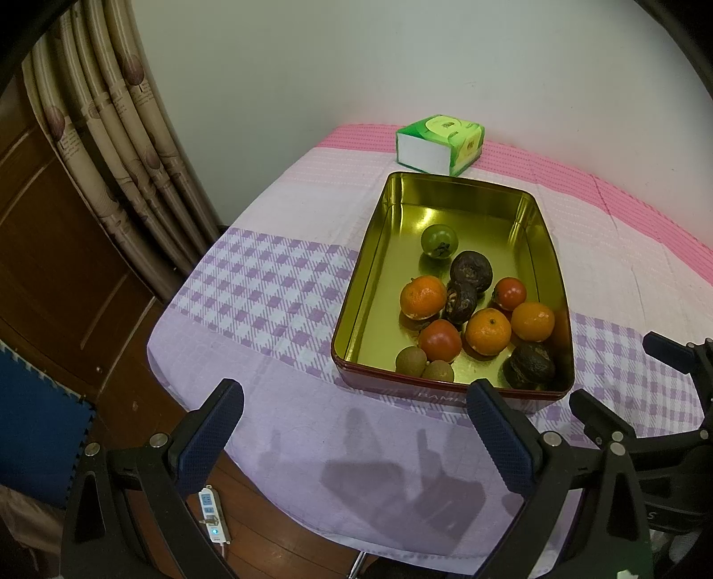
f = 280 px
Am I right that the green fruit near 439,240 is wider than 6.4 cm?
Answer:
No
